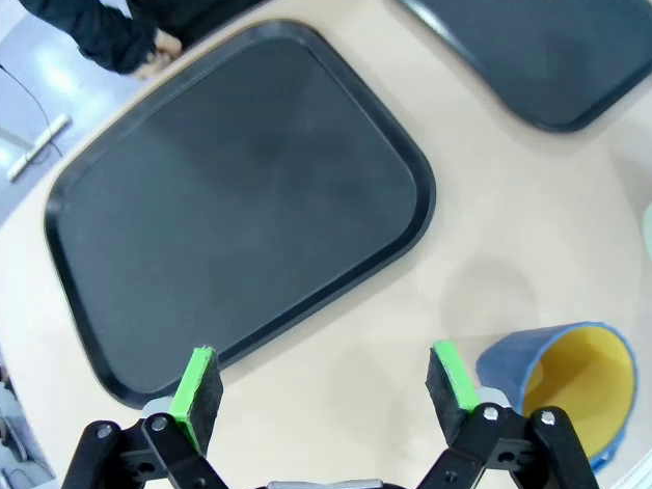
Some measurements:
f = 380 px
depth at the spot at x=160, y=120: 334 millimetres
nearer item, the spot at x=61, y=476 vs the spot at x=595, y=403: The spot at x=595, y=403
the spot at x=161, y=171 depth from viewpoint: 323 millimetres
